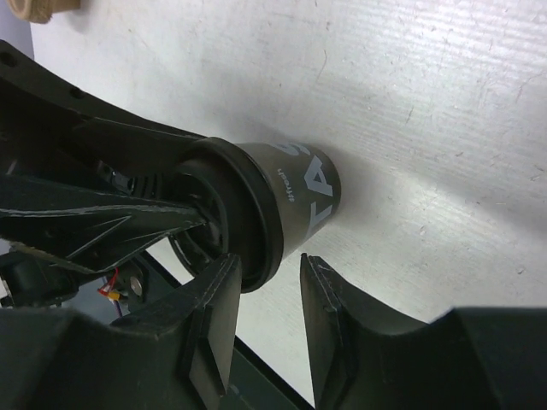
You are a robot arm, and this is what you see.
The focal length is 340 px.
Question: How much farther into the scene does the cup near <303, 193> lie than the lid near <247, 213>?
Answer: About 1.2 in.

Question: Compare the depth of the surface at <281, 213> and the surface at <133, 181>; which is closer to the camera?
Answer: The surface at <281, 213> sits closer.

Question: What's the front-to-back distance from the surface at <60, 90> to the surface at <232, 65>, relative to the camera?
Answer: By about 3.9 in.

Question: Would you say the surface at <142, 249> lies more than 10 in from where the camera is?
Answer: no

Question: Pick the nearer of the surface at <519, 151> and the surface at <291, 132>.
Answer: I'd say the surface at <519, 151>.

